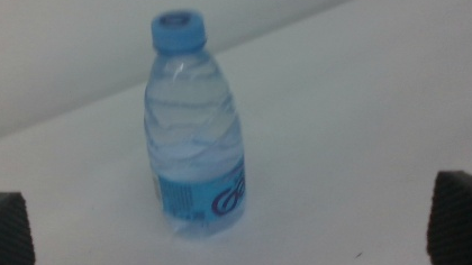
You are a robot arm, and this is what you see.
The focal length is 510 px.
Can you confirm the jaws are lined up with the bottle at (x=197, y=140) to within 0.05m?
No.
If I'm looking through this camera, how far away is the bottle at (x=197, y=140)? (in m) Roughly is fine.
0.32m.
